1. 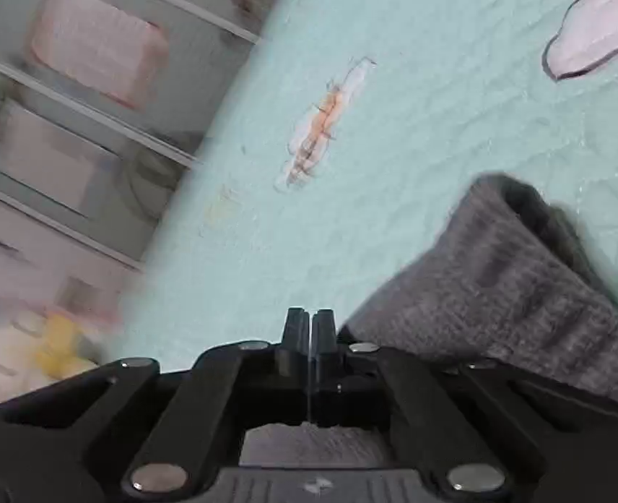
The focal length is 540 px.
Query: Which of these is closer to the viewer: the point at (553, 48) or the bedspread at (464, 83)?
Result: point at (553, 48)
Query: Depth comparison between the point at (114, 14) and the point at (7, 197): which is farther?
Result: point at (7, 197)
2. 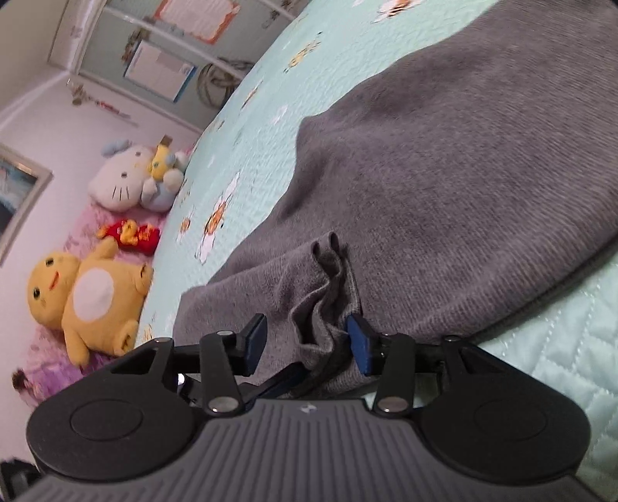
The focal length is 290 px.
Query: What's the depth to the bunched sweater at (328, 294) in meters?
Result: 0.143
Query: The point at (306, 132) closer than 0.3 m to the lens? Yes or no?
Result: yes
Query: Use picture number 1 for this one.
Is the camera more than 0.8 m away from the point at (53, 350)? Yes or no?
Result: yes
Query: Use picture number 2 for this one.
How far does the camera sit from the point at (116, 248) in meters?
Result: 1.109
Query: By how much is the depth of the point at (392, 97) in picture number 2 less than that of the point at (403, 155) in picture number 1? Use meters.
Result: 0.092
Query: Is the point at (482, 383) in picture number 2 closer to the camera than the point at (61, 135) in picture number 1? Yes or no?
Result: yes
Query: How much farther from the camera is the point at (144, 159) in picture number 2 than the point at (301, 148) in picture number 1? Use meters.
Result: 0.884
